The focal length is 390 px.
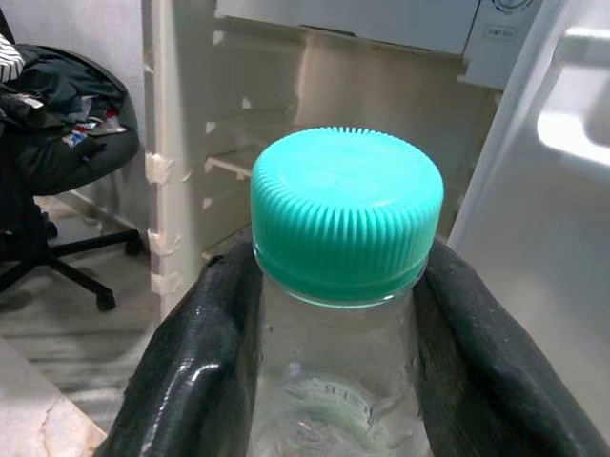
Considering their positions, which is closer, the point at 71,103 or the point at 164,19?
the point at 164,19

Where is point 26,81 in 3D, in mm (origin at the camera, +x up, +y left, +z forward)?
(346, 676, 941)

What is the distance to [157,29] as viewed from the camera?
1.525 ft

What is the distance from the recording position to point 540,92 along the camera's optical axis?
18.9cm

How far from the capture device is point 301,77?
29.59 inches

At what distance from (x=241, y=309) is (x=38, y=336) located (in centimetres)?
122.7

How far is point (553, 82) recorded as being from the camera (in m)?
0.185

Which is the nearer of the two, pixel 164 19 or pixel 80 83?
pixel 164 19

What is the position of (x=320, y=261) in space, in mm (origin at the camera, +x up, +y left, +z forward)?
(-6, -3, 61)

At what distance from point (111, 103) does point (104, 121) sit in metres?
0.065

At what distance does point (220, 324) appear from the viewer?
6.1 centimetres

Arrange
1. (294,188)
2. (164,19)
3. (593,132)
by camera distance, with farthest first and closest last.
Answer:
(164,19), (593,132), (294,188)

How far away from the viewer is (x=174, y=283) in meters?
0.647

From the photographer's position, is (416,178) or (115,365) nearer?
(416,178)

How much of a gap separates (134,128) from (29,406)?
78.1 cm

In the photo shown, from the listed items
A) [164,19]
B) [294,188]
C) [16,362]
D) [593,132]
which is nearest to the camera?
[294,188]

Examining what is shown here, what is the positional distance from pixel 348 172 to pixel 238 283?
2.7cm

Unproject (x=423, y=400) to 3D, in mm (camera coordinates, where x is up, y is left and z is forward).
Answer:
(-36, -24, 79)

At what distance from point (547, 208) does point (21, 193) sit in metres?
0.986

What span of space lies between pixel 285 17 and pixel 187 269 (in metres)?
0.421

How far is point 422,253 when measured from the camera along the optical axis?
0.216 feet

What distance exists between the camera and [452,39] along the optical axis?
0.387 metres

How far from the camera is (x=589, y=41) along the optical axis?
173 millimetres
